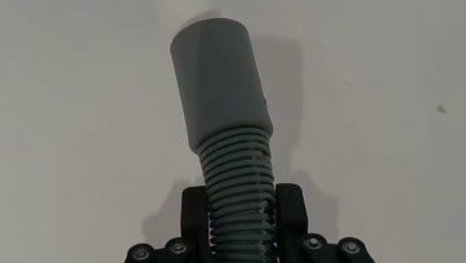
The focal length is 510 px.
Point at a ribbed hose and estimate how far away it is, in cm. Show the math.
Location: (236, 157)
Endpoints: (211, 221), (273, 215)
Size in the image = sqrt((273 - 211)**2 + (221 - 215)**2) = 62 px
Physical size ~ 2.0 cm
Depth = focal length * physical size / size in the image = 510 * 2.0 / 62 = 16.5 cm
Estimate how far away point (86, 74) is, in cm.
25.8
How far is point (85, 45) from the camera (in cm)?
26.2
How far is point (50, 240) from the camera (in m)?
0.227
